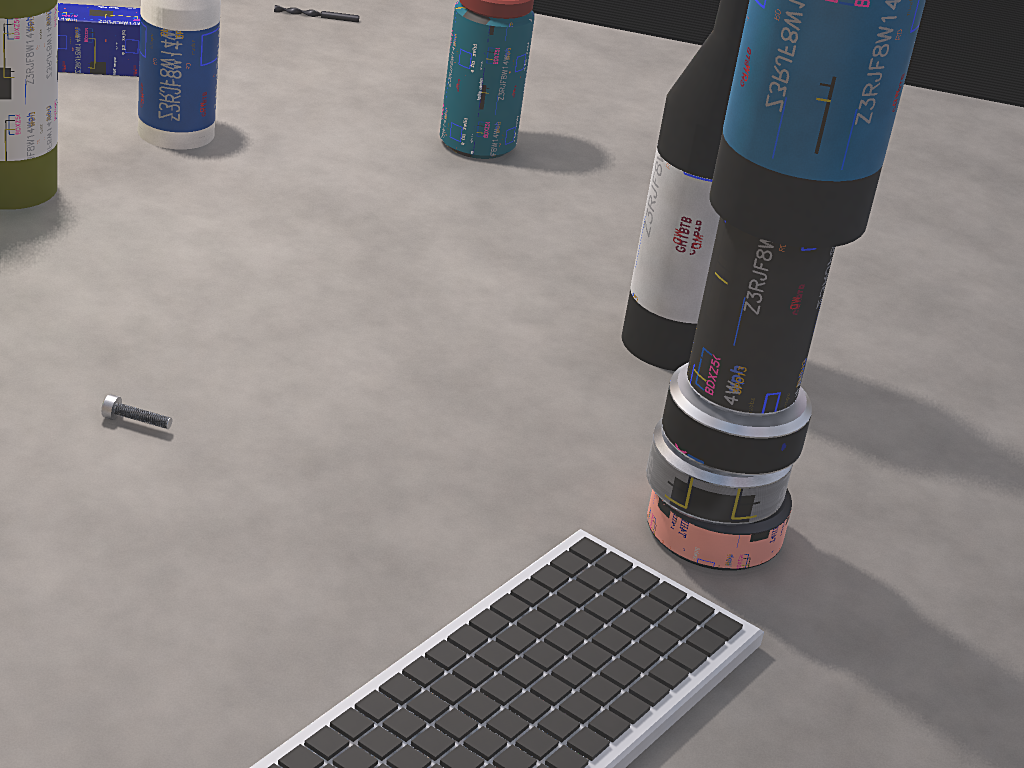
* **lens-to-spot at pixel (111, 39) distance:** 1.589 metres
* **camera-to-bolt located at (130, 412) distance:** 1.173 metres
* **the can located at (756, 322) depth value:** 1.045 metres
* **z offset the spot at pixel (699, 236) from the spot at pixel (623, 588):** 0.184 metres
* **the spot at pixel (212, 470) camera depth:** 1.149 metres
